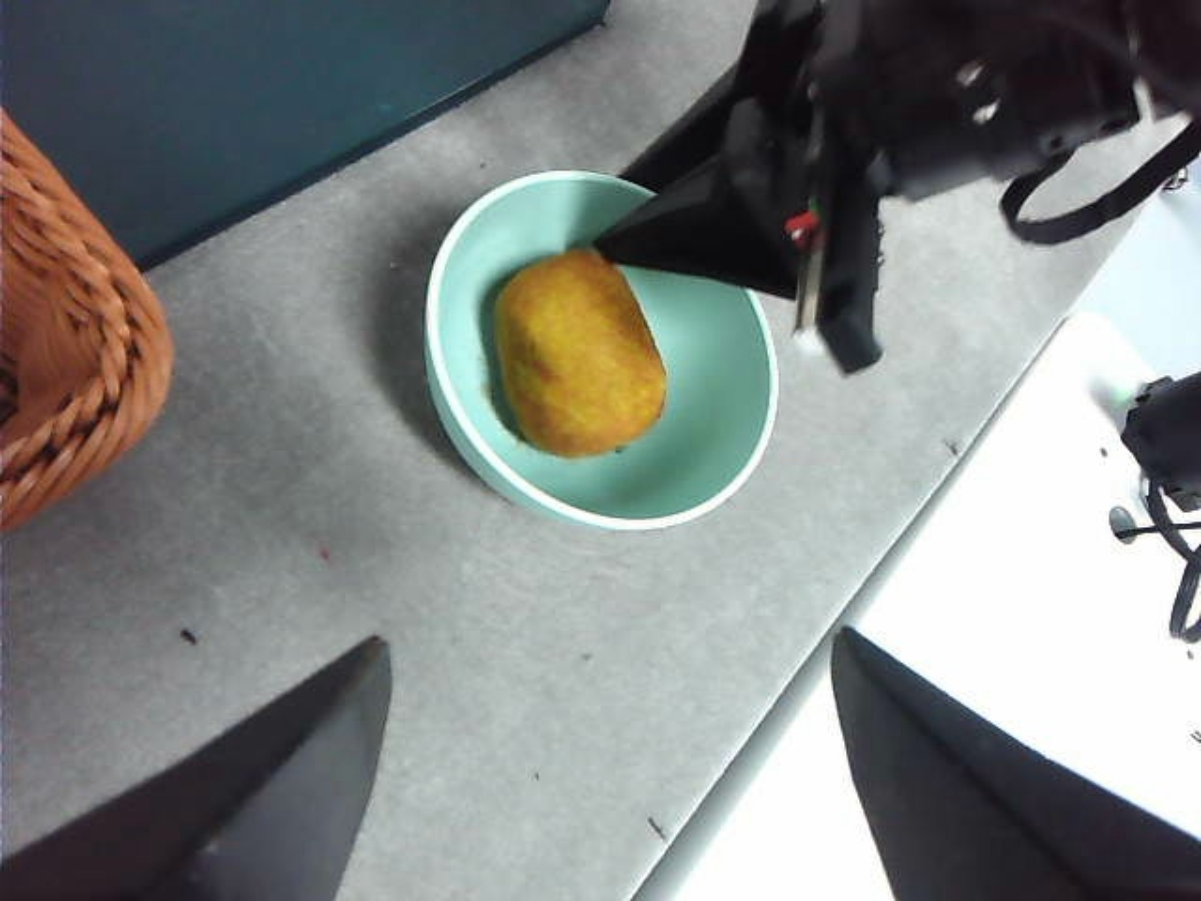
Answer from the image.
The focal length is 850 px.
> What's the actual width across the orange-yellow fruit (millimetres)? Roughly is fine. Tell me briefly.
Measured across, the orange-yellow fruit comes to 52 mm.
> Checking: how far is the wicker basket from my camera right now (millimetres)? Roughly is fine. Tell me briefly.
From the lens, the wicker basket is about 203 mm away.
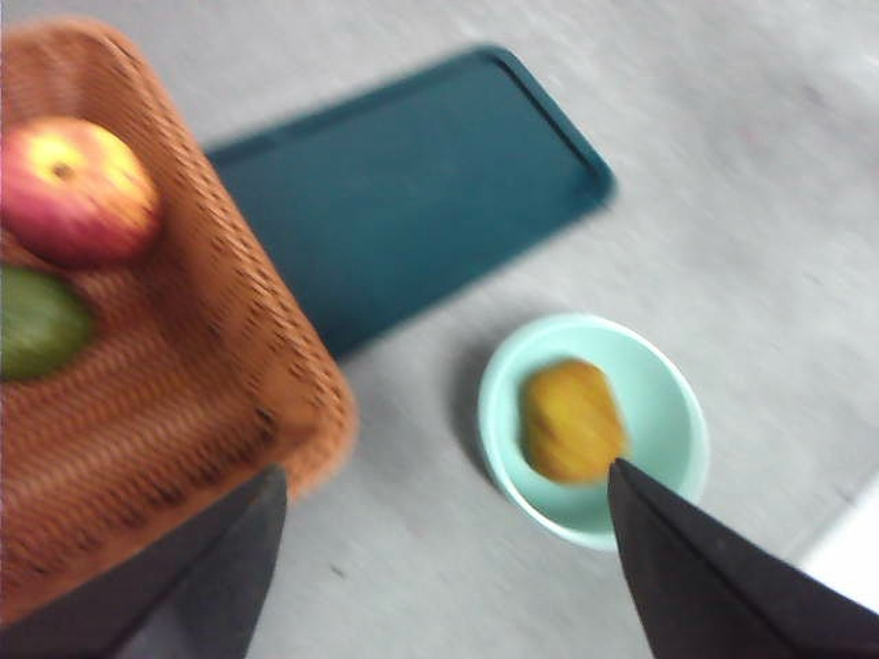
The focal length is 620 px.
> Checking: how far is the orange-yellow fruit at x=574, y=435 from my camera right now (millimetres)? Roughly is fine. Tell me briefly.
From the lens, the orange-yellow fruit at x=574, y=435 is about 332 mm away.
